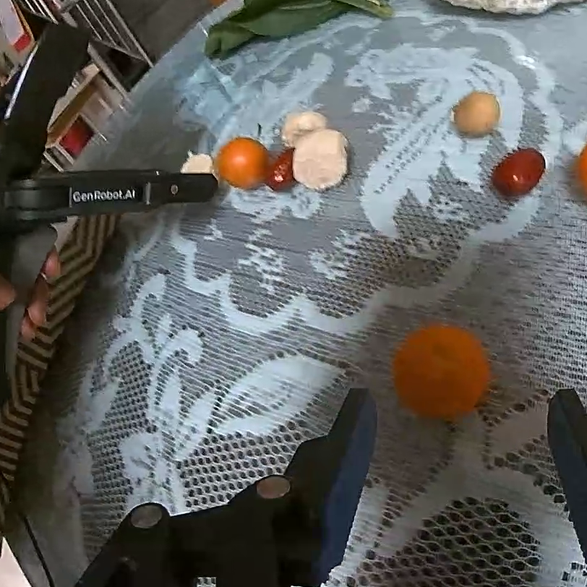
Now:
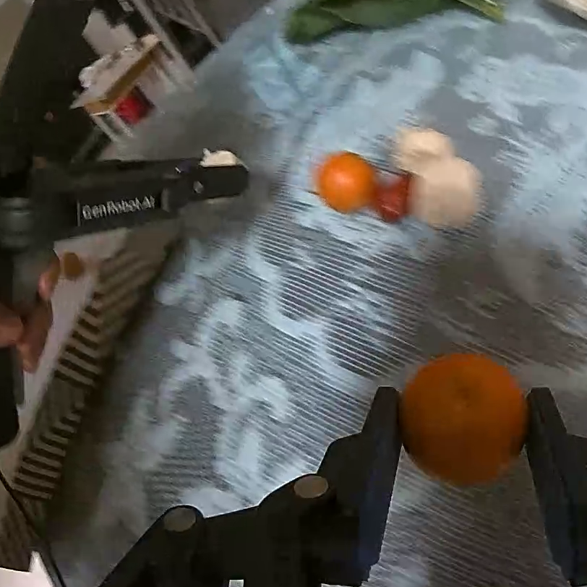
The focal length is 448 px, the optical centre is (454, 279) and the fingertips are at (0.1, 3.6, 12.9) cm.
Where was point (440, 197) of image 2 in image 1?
[315, 163]
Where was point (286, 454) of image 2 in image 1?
[199, 391]
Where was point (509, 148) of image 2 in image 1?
[382, 121]
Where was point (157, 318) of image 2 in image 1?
[100, 302]
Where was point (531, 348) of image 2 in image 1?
[391, 274]
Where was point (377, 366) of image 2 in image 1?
[267, 305]
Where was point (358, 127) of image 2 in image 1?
[260, 121]
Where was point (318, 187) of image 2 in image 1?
[219, 169]
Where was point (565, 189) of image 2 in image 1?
[425, 146]
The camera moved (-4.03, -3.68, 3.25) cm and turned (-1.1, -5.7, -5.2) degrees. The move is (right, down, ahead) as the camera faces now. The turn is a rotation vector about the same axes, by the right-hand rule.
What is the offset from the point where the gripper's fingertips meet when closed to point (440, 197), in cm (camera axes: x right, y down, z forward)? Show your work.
Match in image 1: (315, 163)
Lens distortion: too large to triangulate
Depth ≈ 19.9 cm
Right of the camera = (x - centre x) · depth / focal length = (440 - 454) · 19.9 / 448 = -0.6 cm
Down from the camera = (y - centre y) · depth / focal length = (197 - 279) · 19.9 / 448 = -3.6 cm
Offset = (right, down, depth) - fingertips = (-0.6, -3.6, 19.9) - (0.1, 3.6, 12.9) = (-0.7, -7.2, 7.0) cm
Would closing now pinch that exact spot? no
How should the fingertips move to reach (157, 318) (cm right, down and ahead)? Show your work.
Match in image 1: (100, 302)
Lens distortion: too large to triangulate
Depth ≈ 24.5 cm
Right of the camera ≈ -19.4 cm
Down from the camera ≈ 2.5 cm
Offset = (right, down, depth) - fingertips = (-19.4, 2.5, 24.5) - (0.1, 3.6, 12.9) = (-19.5, -1.1, 11.6) cm
Would closing now pinch that exact spot? no
